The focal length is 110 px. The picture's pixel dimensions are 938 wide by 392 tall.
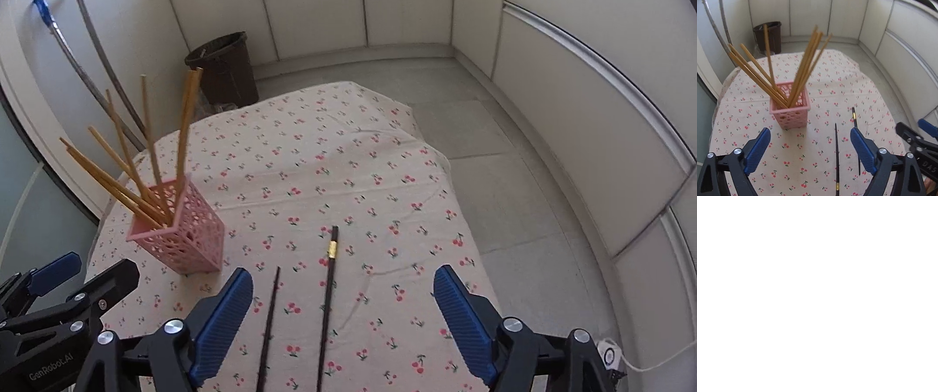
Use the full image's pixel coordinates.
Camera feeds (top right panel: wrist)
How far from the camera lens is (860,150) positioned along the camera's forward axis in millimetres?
86

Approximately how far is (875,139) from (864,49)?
1.166m

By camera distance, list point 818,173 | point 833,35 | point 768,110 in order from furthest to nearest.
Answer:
point 833,35 > point 768,110 > point 818,173

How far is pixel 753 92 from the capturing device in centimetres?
32.2

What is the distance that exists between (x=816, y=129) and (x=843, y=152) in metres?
0.094

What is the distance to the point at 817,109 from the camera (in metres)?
0.310

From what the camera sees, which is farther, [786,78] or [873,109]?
[786,78]

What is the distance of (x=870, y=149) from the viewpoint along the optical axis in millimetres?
74

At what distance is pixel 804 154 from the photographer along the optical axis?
23.2 centimetres

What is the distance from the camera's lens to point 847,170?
0.703 feet

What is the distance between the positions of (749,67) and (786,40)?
108.6 cm

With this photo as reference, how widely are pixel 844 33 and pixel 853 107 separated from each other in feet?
3.559

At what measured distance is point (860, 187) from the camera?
18.4cm

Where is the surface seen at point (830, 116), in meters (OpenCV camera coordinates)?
(0.035, 0.051, 0.301)

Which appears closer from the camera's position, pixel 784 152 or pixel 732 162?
pixel 732 162

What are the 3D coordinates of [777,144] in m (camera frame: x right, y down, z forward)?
(-0.098, 0.114, 0.237)

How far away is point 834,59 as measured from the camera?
1.501 feet

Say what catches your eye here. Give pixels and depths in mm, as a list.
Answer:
- pink perforated holder (791, 112): 203 mm
- cherry-print tablecloth (804, 158): 227 mm
- dark brown bin (771, 36): 721 mm
